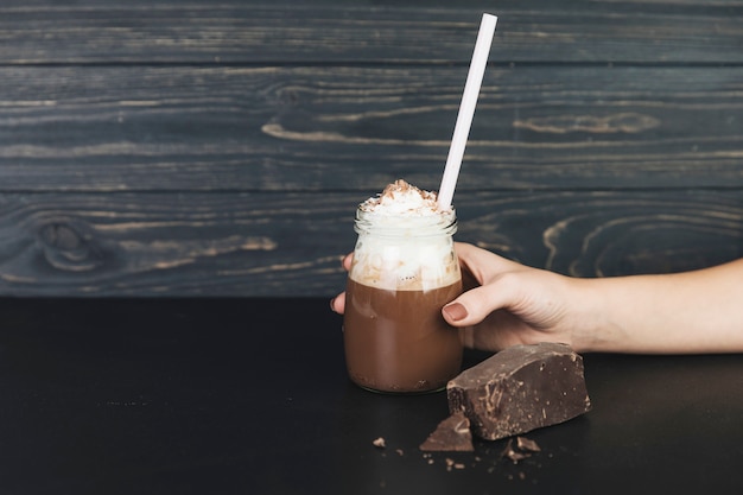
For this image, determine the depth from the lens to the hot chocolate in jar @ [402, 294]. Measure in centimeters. 86.6 centimetres
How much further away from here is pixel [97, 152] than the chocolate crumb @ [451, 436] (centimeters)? 35.3 centimetres
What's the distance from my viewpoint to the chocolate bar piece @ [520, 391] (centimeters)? 82.3 centimetres
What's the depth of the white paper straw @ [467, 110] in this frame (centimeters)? 86.7 centimetres
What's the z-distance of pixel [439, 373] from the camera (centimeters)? 88.8 centimetres
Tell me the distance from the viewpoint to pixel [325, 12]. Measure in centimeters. 113.3 centimetres
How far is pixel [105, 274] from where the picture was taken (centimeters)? 119.3 centimetres
